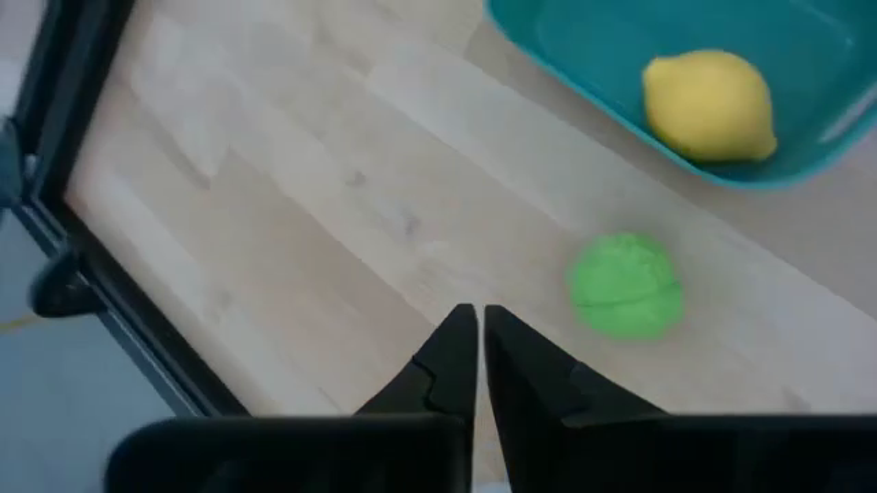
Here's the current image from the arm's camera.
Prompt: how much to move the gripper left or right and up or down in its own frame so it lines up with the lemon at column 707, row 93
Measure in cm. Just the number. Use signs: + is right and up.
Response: (+9.5, +5.4)

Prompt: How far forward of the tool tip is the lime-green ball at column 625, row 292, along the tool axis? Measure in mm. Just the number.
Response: 78

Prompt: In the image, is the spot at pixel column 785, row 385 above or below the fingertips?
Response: below

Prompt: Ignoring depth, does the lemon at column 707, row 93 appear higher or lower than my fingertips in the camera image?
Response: higher

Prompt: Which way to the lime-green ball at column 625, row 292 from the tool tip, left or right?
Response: right

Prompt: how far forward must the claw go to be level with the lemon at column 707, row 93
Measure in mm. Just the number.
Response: 88

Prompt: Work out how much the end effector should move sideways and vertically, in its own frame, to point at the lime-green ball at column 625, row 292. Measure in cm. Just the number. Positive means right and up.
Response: (+6.9, -2.7)

